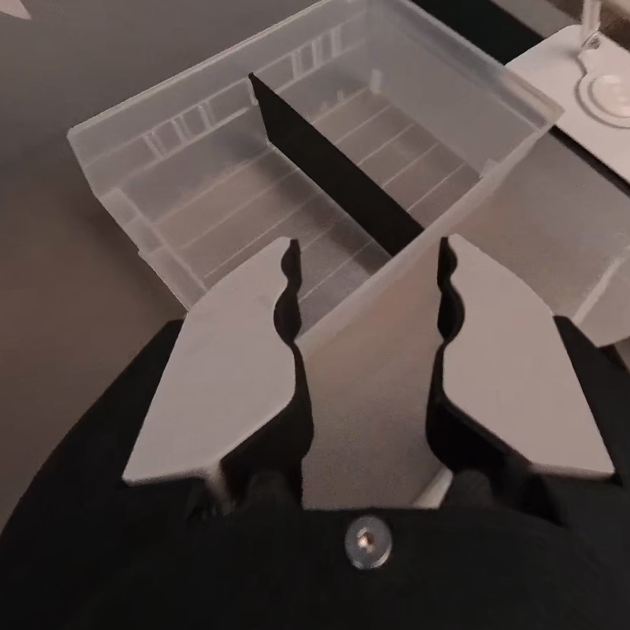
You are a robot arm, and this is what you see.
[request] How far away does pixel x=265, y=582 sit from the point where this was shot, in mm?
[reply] Estimated at 53 mm.
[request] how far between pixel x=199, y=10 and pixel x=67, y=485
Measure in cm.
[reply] Somewhere around 55.3 cm.
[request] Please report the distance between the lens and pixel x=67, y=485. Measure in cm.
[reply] Estimated at 7.1 cm.
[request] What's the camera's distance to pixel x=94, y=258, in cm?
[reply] Depth: 36.2 cm.
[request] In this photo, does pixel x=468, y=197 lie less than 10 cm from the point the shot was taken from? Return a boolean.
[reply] false
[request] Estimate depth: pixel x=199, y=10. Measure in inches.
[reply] The depth is 17.8 in.
